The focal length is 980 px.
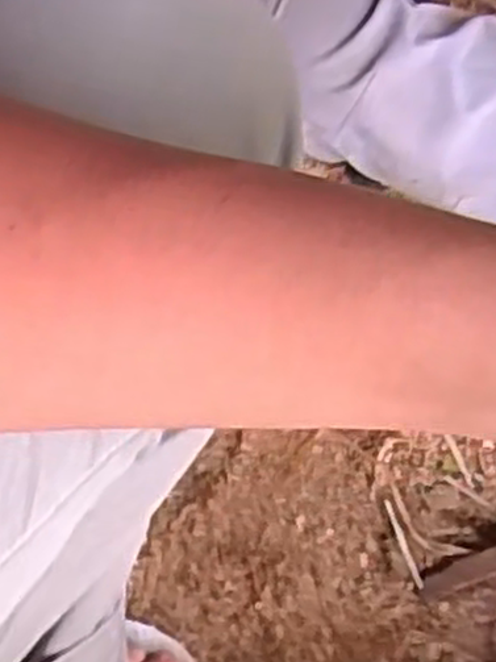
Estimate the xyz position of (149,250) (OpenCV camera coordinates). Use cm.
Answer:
(-2.0, -1.7, 20.2)

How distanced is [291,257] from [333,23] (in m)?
0.51

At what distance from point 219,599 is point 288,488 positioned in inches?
3.39

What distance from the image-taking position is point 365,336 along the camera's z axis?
0.20 metres

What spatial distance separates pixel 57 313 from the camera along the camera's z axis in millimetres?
209

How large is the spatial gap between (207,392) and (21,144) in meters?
0.07

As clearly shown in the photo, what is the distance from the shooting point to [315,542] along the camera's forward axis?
2.116ft

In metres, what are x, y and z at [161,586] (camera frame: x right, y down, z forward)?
(-0.053, 0.159, 0.622)

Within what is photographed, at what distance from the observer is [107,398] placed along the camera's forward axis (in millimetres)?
223

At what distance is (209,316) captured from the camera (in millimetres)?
206

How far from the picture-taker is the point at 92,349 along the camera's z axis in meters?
0.21

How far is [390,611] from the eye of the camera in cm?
62.1

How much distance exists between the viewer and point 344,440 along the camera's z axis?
0.67 meters

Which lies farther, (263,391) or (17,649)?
(17,649)

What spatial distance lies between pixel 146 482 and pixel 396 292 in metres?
0.19

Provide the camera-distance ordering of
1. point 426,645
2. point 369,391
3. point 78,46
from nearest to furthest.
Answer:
point 369,391
point 78,46
point 426,645

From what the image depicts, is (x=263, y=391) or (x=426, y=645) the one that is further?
(x=426, y=645)

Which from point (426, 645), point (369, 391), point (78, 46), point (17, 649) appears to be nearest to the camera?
point (369, 391)

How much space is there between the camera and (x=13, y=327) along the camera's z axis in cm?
21.1

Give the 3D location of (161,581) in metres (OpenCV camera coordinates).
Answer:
(-0.053, 0.156, 0.623)

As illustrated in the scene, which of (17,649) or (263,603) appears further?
(263,603)

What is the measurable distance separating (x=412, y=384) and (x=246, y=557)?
464 millimetres

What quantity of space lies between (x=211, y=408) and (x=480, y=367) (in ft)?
0.21
